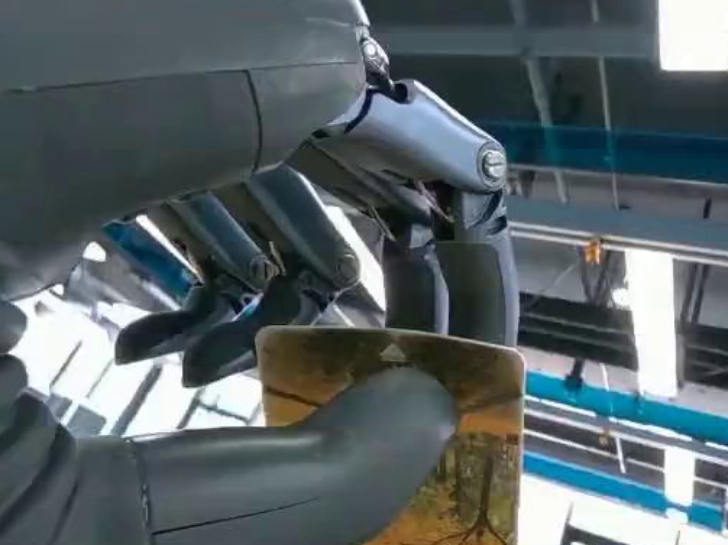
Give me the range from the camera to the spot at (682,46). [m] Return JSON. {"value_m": 1.57}
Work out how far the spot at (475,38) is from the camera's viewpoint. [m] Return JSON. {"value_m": 2.19}
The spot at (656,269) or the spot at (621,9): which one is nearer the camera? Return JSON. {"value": "spot at (621,9)"}
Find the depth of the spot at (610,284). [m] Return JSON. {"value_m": 3.22}
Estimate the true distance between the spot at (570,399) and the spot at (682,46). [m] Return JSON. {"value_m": 2.95}
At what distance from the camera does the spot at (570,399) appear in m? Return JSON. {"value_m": 4.06}
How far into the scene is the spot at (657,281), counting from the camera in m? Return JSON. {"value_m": 2.39}
